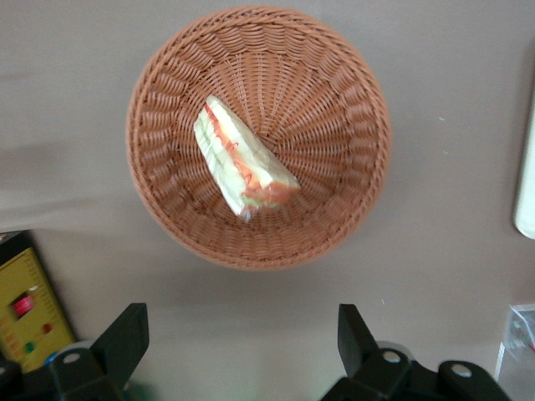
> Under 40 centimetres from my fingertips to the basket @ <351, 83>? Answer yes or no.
yes
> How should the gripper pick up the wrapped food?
Grip it gently across its narrow sides so that it doesn't get squashed.
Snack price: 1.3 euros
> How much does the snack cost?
1.3 euros
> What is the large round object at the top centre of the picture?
It is a woven wicker basket.
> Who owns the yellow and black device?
Can't tell from the photo.
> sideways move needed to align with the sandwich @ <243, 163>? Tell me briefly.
Relative to the jaws, the side-to-side position of the sandwich @ <243, 163> is 1.2 centimetres left.
